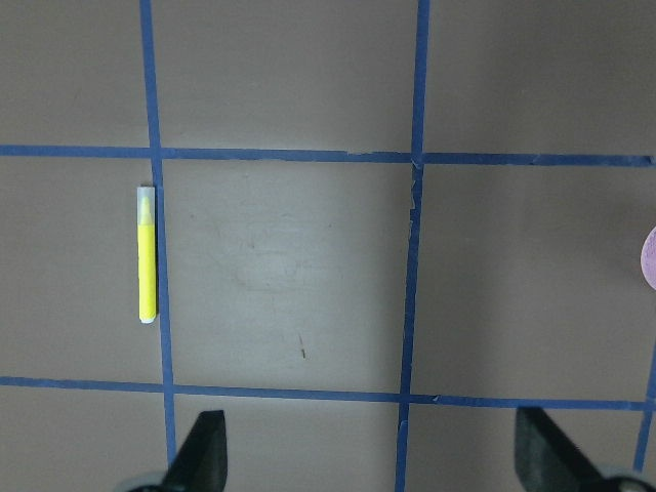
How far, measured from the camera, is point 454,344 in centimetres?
46.5

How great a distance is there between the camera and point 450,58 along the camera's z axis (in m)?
0.410

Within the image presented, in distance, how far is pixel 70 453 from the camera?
0.512 meters

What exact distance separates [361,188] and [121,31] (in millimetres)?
253

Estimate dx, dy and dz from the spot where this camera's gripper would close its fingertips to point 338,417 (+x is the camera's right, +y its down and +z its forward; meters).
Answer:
(-0.004, 0.117, 0.327)

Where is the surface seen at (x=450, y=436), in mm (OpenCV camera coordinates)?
(122, 192, 486)

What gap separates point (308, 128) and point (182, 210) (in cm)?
14.1

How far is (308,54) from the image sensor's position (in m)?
0.415

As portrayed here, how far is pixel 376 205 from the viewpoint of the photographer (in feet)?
1.443

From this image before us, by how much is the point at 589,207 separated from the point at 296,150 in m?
0.271

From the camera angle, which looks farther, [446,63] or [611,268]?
[611,268]

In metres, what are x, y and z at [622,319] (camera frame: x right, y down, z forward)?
(0.278, 0.068, 0.451)

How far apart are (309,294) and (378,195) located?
117 mm

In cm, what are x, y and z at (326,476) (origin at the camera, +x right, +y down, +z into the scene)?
(-0.5, 24.2, 50.3)

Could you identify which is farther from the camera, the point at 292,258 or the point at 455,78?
the point at 292,258

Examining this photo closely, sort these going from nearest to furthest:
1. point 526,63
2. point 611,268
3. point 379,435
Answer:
point 526,63
point 611,268
point 379,435

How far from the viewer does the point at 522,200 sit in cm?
43.2

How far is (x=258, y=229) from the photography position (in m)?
0.450

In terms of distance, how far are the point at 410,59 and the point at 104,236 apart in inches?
12.93

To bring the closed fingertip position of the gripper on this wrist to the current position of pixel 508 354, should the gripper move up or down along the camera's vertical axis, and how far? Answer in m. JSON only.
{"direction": "down", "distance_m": 0.046}

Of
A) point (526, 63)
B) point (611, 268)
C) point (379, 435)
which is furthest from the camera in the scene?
point (379, 435)

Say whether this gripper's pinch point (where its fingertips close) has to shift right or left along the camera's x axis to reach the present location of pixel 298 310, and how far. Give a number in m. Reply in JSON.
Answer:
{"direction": "left", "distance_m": 0.044}

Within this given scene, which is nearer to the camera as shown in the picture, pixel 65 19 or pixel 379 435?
pixel 65 19

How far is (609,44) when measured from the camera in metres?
0.402

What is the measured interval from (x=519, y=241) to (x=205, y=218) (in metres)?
0.294

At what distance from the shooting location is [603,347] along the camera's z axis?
458mm

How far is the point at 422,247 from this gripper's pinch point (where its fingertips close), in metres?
0.301
